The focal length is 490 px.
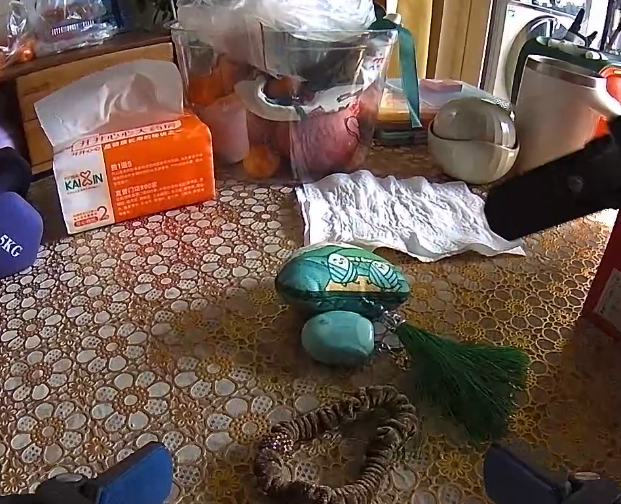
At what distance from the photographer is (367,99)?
44.8 cm

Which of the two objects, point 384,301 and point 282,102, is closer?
point 384,301

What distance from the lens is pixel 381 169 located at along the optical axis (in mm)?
480

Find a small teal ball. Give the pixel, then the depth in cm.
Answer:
(337,338), 24.7 cm

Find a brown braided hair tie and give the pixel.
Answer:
(337,451)

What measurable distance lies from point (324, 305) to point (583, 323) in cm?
18.2

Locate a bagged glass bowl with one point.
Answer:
[287,63]

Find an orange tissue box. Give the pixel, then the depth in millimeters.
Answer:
[137, 168], 363 millimeters

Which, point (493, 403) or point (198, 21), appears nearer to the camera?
point (493, 403)

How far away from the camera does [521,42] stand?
168.8cm

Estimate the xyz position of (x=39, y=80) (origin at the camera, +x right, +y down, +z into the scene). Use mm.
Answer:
(-779, -525, 1213)

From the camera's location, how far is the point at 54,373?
0.25 metres

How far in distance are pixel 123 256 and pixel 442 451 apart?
0.26 meters

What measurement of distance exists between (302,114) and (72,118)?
7.66 inches

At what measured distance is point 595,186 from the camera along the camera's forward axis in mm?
116

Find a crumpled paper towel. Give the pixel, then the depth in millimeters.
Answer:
[399,214], 399 millimeters

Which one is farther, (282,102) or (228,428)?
(282,102)

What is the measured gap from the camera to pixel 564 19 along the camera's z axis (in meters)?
1.76

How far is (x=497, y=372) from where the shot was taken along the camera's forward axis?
0.23 meters

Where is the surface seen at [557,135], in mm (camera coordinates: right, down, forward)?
(245, -126, 442)

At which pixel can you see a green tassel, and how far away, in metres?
(465,374), 0.229 metres

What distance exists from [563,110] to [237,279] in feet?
1.15

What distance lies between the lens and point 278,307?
0.983 ft
